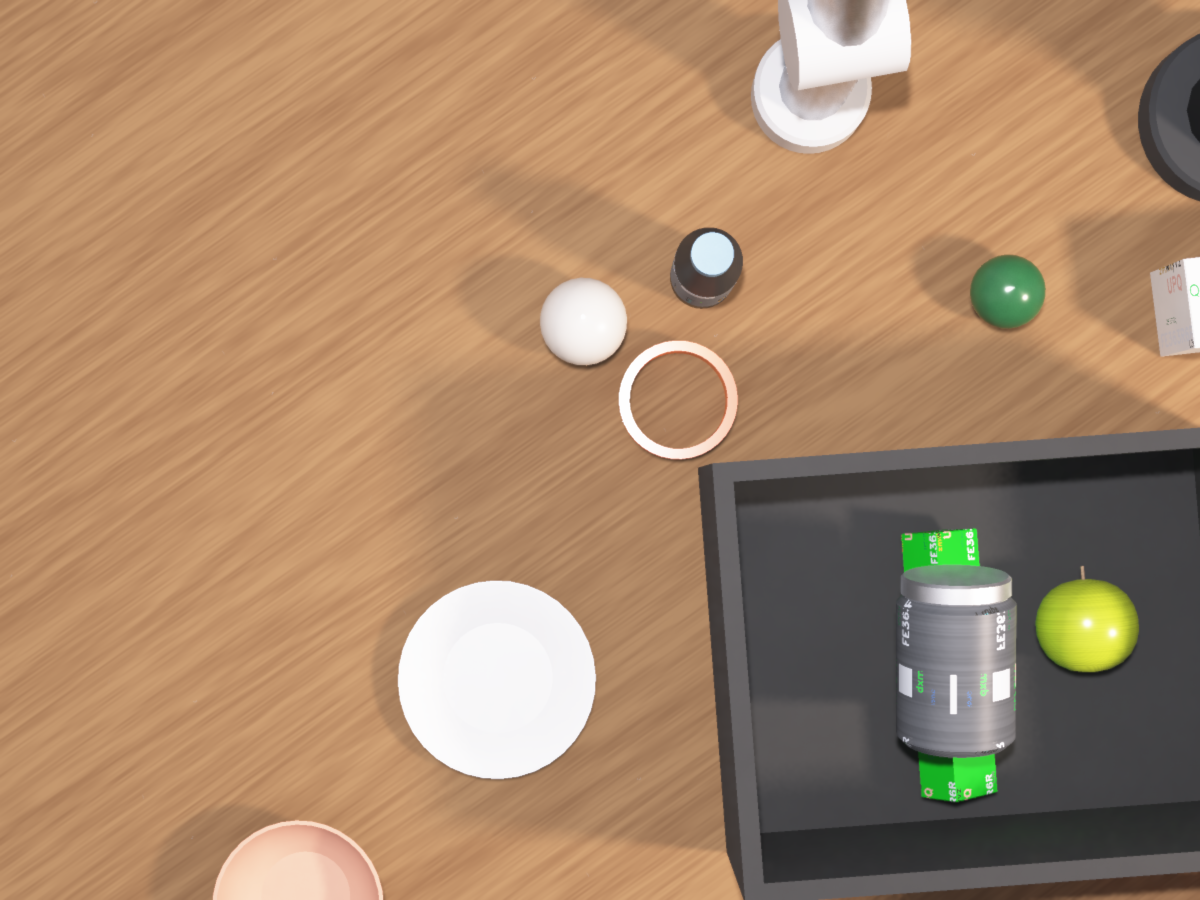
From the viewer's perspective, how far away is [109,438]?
4.335ft

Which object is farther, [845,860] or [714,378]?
[714,378]

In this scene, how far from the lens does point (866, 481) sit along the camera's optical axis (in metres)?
1.318

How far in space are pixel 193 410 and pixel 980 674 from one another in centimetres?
63.0

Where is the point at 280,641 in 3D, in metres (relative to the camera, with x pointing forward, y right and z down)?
(1.317, -0.249, 0.149)

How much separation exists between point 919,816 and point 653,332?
0.430 m

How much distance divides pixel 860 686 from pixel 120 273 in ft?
2.175

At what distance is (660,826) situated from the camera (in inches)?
51.70

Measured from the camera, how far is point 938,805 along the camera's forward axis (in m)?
1.311

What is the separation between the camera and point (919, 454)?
115.1 centimetres

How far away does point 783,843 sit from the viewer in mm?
1266

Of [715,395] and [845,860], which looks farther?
[715,395]

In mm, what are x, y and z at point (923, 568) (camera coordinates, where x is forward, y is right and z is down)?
(1229, 236, 86)

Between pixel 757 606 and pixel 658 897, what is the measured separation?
0.783 ft

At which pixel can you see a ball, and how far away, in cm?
(1007,291), 126.9 cm

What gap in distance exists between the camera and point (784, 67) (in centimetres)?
127.7

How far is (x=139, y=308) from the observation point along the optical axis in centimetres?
132.4
